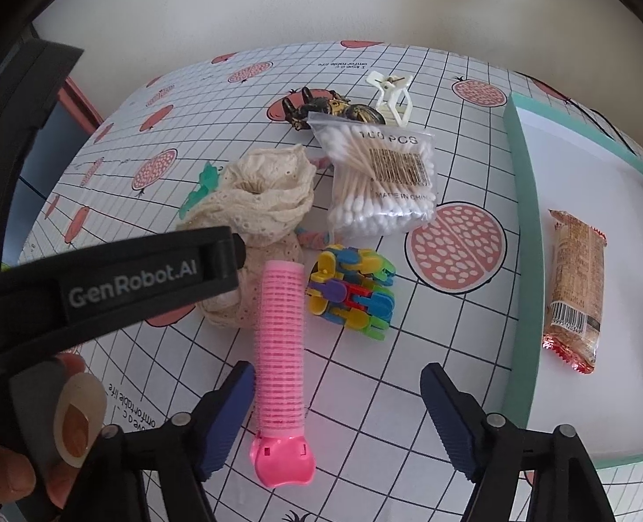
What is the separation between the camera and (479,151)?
0.587ft

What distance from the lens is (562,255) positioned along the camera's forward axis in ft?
0.35

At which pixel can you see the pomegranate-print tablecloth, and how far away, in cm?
(390, 356), 13.0 cm

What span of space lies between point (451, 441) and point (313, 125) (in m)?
0.18

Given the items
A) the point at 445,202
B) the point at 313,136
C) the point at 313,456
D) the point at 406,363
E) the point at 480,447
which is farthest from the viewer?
the point at 313,136

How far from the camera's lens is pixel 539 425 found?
0.298ft

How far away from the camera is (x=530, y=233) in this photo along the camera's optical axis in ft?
0.41

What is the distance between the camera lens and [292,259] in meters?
0.15

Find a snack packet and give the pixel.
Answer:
(576, 285)

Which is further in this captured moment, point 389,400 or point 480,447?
point 389,400

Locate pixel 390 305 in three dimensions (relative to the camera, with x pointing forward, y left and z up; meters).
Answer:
(0.109, -0.029, -0.018)

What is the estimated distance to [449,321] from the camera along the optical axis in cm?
13.1

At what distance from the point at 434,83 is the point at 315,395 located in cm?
31.6

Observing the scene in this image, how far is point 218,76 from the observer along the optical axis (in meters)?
0.36

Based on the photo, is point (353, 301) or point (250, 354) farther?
point (250, 354)

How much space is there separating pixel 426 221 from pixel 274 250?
0.269ft

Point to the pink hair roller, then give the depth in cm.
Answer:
(280, 333), 12.0 cm

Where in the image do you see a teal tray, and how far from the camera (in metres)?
[523, 199], 0.142 metres

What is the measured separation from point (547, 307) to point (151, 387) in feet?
0.83

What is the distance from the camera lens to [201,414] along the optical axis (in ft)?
0.23

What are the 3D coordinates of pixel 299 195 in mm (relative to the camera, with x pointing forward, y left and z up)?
(144, 12, 36)
